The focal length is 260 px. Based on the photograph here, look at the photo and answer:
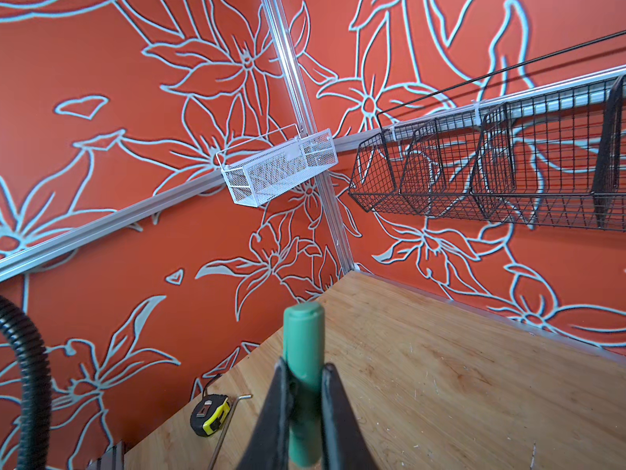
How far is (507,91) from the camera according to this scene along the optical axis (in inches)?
15.88

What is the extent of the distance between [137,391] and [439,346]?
0.668 meters

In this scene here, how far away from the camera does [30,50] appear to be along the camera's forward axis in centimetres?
43.7

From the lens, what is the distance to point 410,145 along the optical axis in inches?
21.57

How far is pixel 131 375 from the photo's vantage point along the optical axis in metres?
0.586

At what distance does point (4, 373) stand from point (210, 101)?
640mm

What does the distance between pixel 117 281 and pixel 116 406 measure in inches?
10.33

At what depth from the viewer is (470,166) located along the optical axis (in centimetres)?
49.2

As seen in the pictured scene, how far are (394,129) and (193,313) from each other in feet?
2.011

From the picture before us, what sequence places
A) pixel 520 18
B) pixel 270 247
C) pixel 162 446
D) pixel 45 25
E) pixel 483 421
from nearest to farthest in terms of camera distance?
pixel 520 18, pixel 483 421, pixel 45 25, pixel 162 446, pixel 270 247

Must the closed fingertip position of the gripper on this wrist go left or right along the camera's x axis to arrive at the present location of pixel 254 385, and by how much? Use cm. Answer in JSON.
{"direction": "left", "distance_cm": 13.2}

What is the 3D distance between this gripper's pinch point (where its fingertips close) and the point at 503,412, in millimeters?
478

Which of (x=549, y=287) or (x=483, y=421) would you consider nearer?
(x=483, y=421)

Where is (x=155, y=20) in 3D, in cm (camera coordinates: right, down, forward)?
(-33.7, -42.7, 53.8)

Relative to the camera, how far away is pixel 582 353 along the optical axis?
0.451m

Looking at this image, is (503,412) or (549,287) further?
(549,287)

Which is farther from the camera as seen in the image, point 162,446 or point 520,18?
point 162,446

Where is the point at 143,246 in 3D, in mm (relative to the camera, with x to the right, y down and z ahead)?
(-375, 24, 572)

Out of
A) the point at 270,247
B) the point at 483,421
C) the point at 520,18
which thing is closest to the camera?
the point at 520,18

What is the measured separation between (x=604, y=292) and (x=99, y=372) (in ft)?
3.074

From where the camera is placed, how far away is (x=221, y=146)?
0.648 m

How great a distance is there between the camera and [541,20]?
0.347 meters

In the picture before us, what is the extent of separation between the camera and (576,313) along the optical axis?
18.57 inches

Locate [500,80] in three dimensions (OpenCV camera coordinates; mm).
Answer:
(287, -222, 405)

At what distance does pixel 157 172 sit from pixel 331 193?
1.589 ft

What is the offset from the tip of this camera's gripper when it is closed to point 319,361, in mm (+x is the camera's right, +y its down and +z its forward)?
(6, -9, -7)

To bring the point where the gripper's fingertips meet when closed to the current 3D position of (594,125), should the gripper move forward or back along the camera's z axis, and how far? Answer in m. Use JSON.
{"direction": "forward", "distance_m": 0.255}
